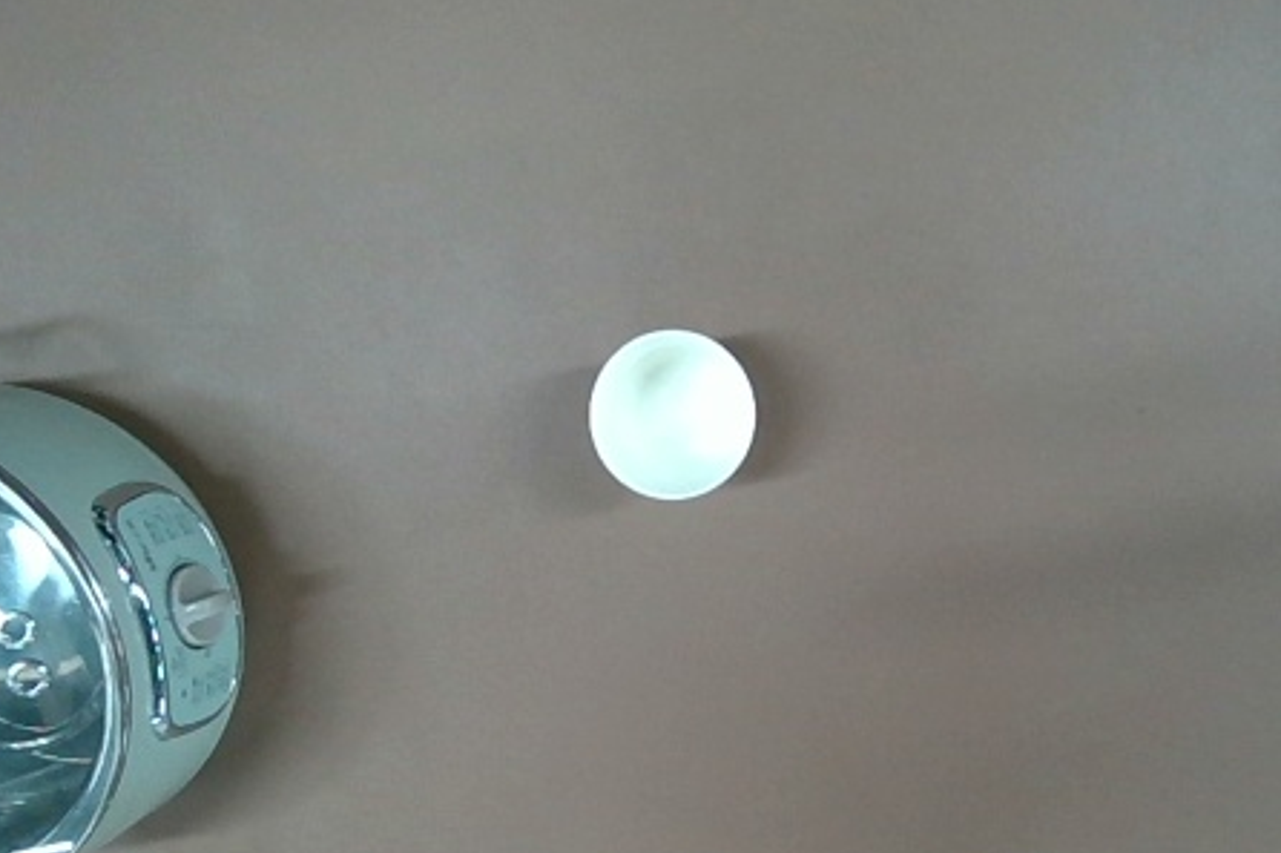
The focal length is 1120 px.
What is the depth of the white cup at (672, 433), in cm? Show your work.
Physical size: about 7.9 cm
Opposite edges: (672, 331), (672, 498)
Size in pixels = 498 - 331 = 167 px
Distance = focal length * physical size / size in pixels = 1120 * 7.9 / 167 = 53.0 cm
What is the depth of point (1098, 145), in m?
0.567
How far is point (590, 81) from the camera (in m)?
0.560
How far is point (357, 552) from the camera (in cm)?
60.7
